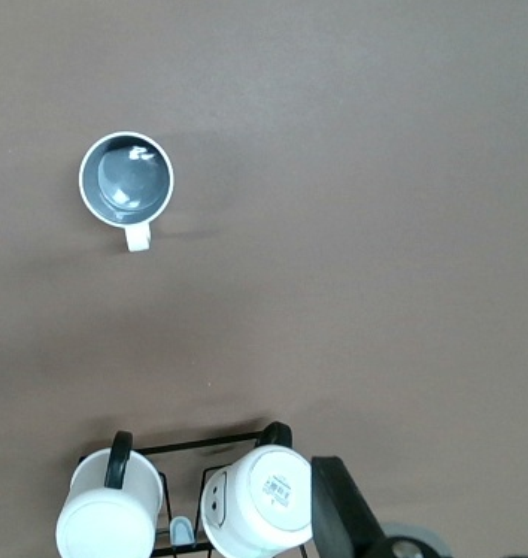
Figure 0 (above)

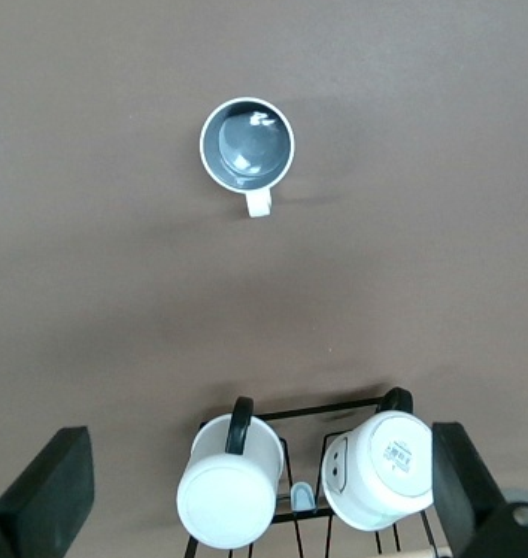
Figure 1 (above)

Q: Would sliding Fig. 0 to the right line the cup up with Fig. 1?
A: yes
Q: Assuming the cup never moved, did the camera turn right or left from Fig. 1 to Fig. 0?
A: right
